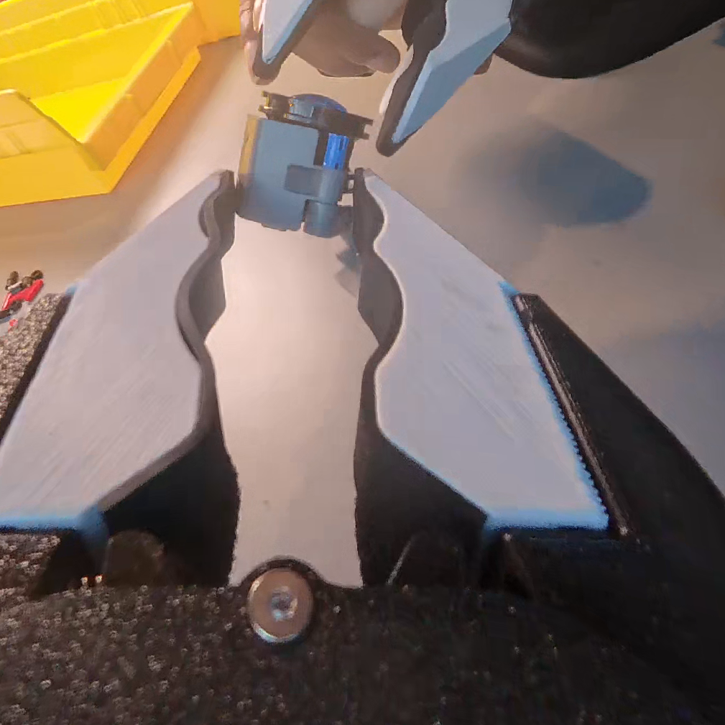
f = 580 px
I'd like to know the distance between the point at (648, 523) and the grey block assembly at (294, 171). -> 94 millimeters
Estimate the camera's range to the point at (662, 392). -> 217 millimeters
Depth check: which is nearer the camera, the grey block assembly at (294, 171) or the point at (517, 622)? -> the point at (517, 622)
what's the real distance the point at (471, 384) to the point at (19, 550) -> 57 millimeters
How far is the point at (232, 327) from me, looking through this camera? -> 292 millimeters
Kindly provide the distance between the point at (232, 327) and the point at (662, 392). -> 186 millimeters
